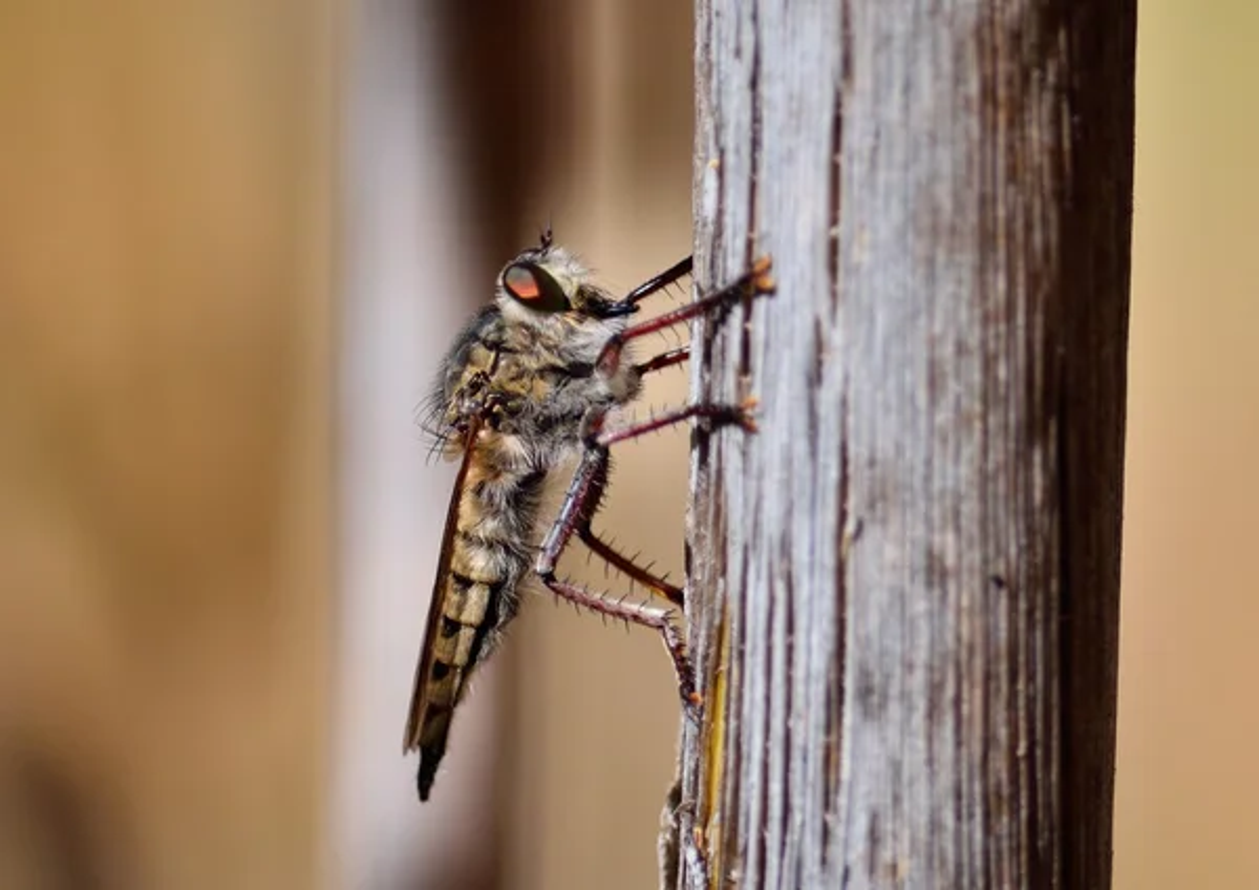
**Distance of the robber fly from camera < 70 millimeters?**
nope

**How far does the camera sit from point (7,611) in mm? Number only.**
124

**Point (347,420) is how far from the camera in mm? Number only.**
126

**Camera distance of point (529,40) in mm? Number only.**
121

**Say whether point (317,450) is located less than 270 millimeters from the camera that shot this.**
yep

**Kindly provide the distance between the robber fly at (525,437) and point (529,40). Give it in mm. Number only.**
36

